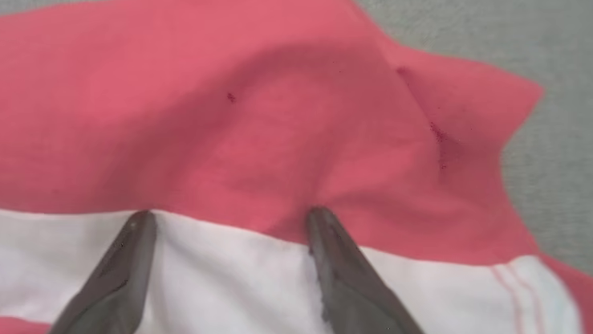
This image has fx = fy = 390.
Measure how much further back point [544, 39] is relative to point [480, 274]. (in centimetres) 7.9
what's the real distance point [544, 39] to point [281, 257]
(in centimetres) 16.1
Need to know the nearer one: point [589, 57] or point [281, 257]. point [281, 257]
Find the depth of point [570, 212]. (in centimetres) 15.3
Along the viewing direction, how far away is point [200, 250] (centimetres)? 9.5
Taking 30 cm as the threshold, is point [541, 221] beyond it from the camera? no
